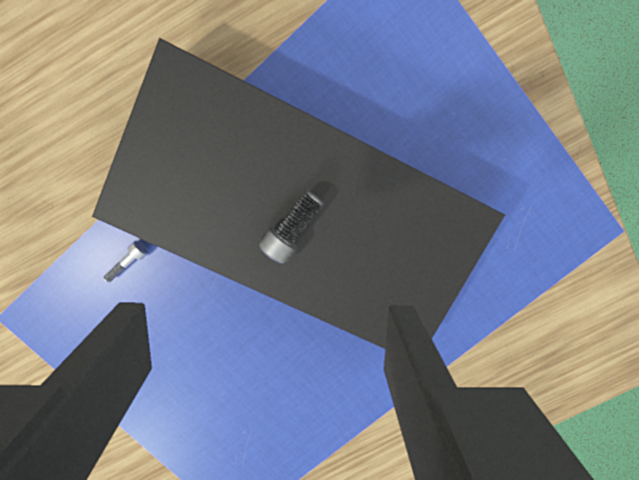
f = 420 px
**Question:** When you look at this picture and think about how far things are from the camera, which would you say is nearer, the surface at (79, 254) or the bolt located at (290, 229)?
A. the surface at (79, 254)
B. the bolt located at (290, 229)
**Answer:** B. the bolt located at (290, 229)

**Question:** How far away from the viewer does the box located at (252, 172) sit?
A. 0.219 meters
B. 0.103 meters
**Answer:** A. 0.219 meters

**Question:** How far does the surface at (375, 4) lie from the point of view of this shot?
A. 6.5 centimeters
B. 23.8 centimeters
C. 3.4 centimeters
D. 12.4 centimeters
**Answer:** B. 23.8 centimeters

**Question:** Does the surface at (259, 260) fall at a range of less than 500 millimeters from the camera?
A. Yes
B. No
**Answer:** A. Yes

